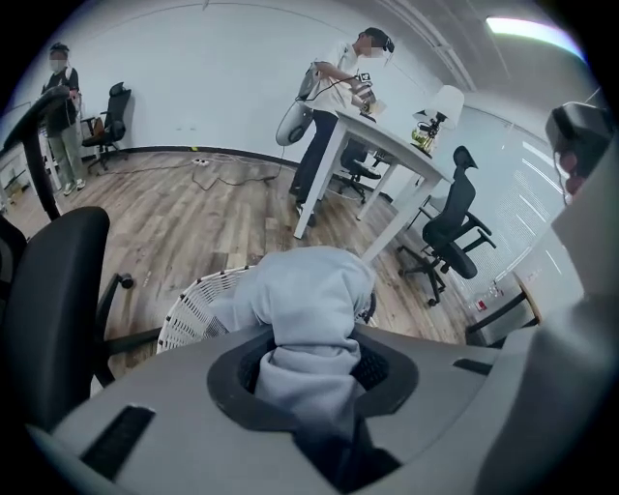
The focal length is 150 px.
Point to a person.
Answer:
(334, 92)

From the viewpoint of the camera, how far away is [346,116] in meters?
0.46

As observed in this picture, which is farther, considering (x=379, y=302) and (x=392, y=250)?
(x=392, y=250)

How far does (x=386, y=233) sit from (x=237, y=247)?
875mm

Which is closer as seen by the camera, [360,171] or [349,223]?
[349,223]

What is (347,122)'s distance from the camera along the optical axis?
489 millimetres

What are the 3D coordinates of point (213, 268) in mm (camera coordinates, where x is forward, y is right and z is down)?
(624, -467, 94)

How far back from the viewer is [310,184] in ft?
3.43

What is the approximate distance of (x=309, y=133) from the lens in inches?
69.67

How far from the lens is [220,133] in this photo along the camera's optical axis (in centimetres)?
148.5

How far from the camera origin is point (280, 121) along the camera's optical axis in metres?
1.56

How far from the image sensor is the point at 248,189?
1.22 metres

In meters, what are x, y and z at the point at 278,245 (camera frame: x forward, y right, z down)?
(0.879, -0.197, -0.023)

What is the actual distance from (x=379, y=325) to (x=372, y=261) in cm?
52.4

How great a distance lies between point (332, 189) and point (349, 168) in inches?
15.24

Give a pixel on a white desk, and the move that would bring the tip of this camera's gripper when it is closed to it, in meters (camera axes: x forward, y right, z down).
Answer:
(401,160), offset (0.427, 0.407, -0.457)

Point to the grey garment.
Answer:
(311,308)

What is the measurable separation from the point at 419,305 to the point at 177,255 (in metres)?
1.62

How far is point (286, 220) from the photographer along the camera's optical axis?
3.517ft

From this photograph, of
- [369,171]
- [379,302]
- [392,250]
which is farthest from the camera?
[369,171]
